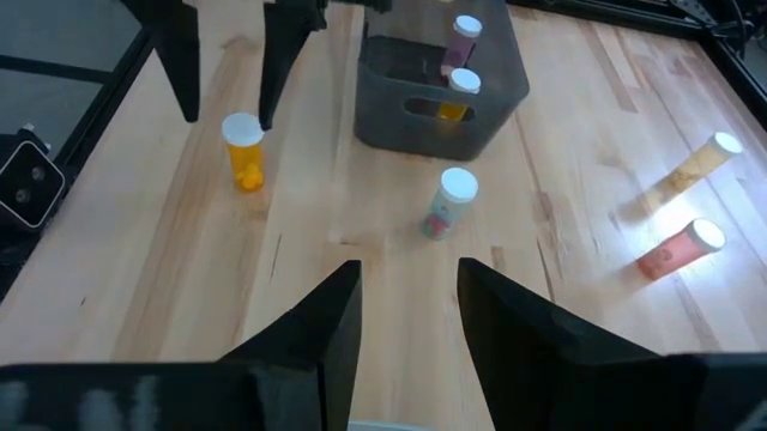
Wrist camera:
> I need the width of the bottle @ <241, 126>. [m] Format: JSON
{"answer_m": 0.021}
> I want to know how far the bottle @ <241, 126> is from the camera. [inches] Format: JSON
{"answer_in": 10.2}
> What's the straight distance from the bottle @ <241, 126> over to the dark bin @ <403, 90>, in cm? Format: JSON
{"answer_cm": 12.0}
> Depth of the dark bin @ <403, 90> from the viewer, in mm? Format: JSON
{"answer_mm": 293}
